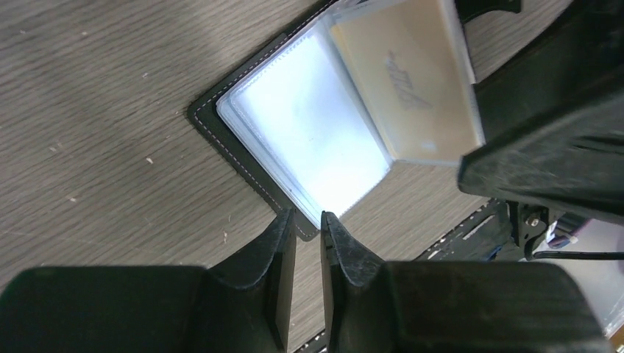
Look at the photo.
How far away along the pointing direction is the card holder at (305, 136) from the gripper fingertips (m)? about 0.038 m
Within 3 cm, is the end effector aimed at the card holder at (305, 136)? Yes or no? yes
